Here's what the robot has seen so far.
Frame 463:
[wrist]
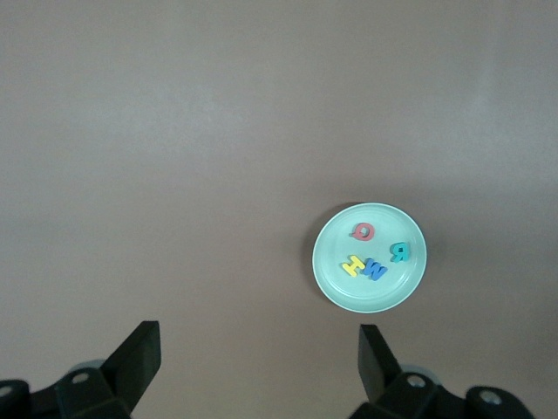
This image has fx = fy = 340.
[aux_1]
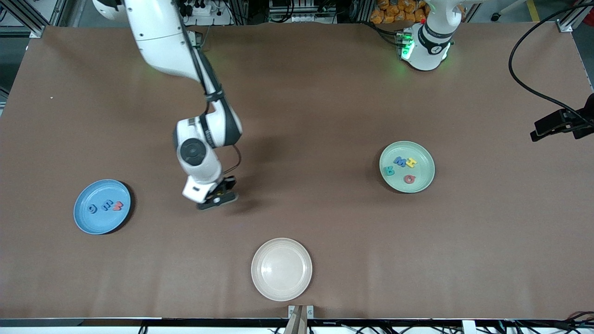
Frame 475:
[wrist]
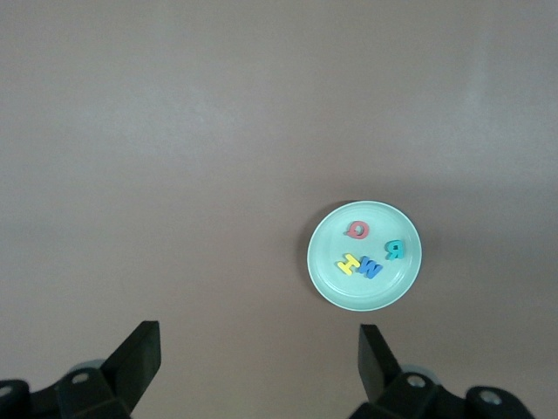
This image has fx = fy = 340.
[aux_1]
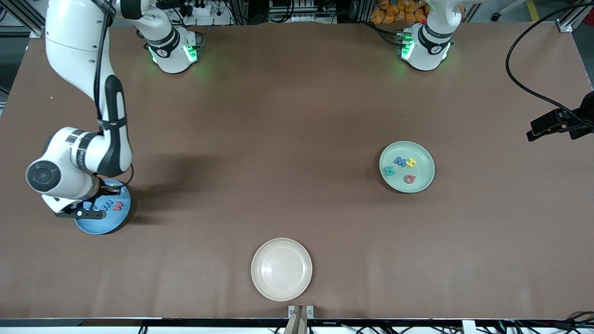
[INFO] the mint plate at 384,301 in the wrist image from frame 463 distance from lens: 608 mm
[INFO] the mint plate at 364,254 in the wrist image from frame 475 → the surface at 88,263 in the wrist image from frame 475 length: 502 mm
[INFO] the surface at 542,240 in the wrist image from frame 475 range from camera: 609 mm
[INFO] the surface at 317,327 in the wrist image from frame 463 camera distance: 636 mm
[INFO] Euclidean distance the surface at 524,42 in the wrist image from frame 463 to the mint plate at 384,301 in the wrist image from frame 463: 491 mm
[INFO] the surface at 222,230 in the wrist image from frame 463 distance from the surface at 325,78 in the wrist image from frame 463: 313 mm
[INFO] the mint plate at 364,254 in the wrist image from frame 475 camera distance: 607 mm
